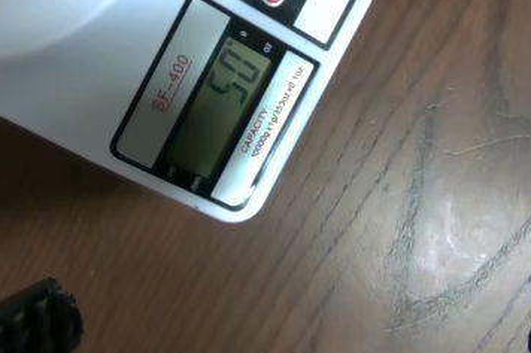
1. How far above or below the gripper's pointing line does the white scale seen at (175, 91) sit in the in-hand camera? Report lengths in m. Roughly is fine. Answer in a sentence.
In the wrist view, the vertical jog that puts the tool tip in line with the white scale seen at (175, 91) is 0.01 m up.
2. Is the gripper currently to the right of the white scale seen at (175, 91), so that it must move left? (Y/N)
Y
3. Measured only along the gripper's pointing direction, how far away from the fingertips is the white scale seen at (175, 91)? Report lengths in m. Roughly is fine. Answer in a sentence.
Along the gripper's pointing direction, the white scale seen at (175, 91) lies ahead of the fingertips by 0.10 m.
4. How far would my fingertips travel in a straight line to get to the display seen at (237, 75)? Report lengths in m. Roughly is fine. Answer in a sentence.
Distance from the claw tips to the display seen at (237, 75) is estimated at 0.11 m.
